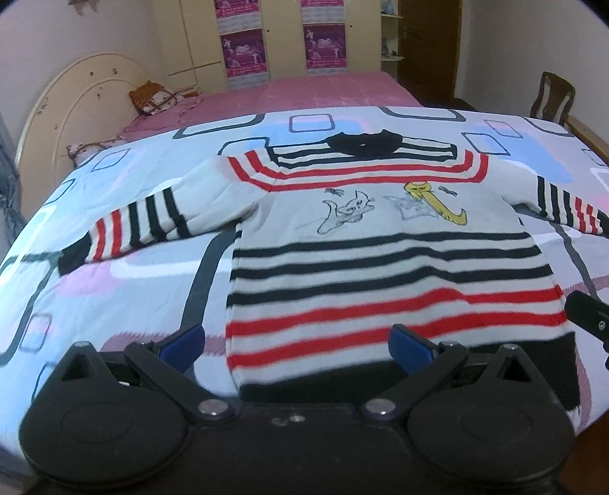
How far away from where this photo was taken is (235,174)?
45.6 centimetres

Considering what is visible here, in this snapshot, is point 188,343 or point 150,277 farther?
point 150,277

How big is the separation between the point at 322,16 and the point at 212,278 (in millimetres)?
2647

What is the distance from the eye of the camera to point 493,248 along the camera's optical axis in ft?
1.02

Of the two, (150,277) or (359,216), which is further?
(359,216)

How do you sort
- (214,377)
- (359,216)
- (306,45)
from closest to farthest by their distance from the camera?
(214,377) < (359,216) < (306,45)

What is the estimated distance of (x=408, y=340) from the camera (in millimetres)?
111

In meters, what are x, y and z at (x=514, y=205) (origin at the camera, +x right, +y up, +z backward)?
(0.362, 0.089, -0.367)

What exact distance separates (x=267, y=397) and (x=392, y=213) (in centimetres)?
28.3

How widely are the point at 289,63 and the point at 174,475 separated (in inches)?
110.04

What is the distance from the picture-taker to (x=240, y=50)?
201.1 centimetres

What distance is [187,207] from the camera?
1.377ft

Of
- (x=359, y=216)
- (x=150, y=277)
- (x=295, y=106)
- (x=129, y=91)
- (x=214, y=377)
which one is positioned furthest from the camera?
(x=129, y=91)

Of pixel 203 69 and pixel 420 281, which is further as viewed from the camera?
pixel 203 69

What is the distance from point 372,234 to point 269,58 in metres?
2.53

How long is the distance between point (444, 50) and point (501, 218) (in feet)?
11.10

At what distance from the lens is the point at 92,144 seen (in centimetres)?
106.8

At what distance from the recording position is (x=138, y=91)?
1526 mm

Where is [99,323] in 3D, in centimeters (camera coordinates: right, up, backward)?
(-25.1, -8.2, -28.7)

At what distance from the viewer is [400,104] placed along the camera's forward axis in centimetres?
129.0

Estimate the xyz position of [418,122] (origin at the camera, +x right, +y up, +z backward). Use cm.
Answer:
(29.5, 33.4, -59.4)

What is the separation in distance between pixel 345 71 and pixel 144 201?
255.5 cm

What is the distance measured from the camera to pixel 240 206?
0.39 metres
